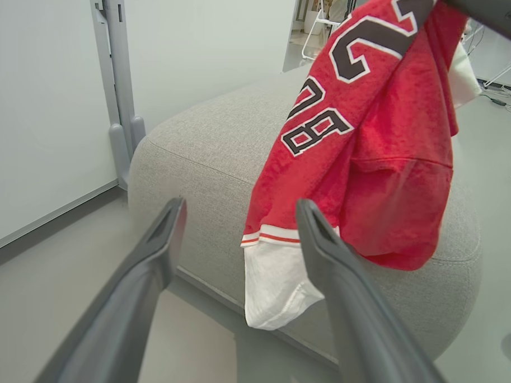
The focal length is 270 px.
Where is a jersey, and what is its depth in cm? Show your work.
Location: (367, 140)
Endpoints: (273, 143), (448, 193)
Size in the image = √((448 − 273)² + (193 − 143)²) = 182 px
Actual size ≈ 14.4 cm
Distance from the camera = focal length × actual size ÷ size in the image = 270 × 14.4 ÷ 182 = 21.4 cm
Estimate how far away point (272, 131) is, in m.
0.45
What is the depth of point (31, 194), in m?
0.57
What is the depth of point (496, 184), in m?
1.13
